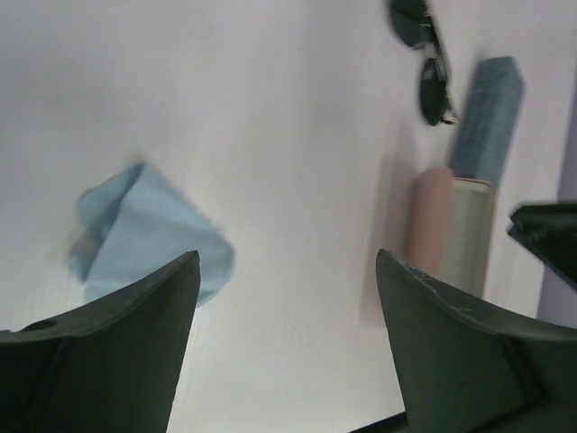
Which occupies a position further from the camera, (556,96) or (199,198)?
(556,96)

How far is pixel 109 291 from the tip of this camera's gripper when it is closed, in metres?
0.090

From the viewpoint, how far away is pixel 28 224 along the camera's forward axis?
0.513ft

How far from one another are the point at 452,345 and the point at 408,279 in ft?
0.104

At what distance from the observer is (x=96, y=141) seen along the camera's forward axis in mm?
171

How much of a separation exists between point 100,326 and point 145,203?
120 millimetres

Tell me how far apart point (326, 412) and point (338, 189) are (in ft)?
0.629

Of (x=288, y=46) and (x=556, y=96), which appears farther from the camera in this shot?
(x=556, y=96)

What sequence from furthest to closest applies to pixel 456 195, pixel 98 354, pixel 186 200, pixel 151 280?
1. pixel 456 195
2. pixel 186 200
3. pixel 151 280
4. pixel 98 354

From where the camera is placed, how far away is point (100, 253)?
168 millimetres

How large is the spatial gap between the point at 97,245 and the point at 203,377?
107 mm

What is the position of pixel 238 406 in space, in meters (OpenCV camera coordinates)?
(-0.034, 0.130, 0.239)

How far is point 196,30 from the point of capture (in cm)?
19.7

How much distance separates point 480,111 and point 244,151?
0.306 meters

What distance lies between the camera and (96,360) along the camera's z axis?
0.231 feet

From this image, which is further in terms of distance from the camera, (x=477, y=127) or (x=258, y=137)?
(x=477, y=127)

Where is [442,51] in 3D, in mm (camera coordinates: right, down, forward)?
(147, -157, 329)

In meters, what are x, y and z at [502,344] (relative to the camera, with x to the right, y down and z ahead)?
(0.038, 0.023, 0.061)

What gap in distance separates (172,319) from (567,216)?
198 millimetres

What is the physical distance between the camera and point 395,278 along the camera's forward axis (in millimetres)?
123

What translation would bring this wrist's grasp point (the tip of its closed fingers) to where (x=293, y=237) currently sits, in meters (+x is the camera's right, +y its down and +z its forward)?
(0.006, -0.003, 0.108)

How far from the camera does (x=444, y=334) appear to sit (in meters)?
0.084

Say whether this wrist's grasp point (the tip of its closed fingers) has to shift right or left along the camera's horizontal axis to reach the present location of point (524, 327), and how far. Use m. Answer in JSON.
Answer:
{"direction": "right", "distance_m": 0.050}

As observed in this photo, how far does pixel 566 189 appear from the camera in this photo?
710 millimetres

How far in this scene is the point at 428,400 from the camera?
0.308 ft

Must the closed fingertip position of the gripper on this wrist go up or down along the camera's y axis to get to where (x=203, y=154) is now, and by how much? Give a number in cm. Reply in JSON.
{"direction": "up", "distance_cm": 5.5}

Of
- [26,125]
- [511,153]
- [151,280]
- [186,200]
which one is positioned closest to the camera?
[151,280]
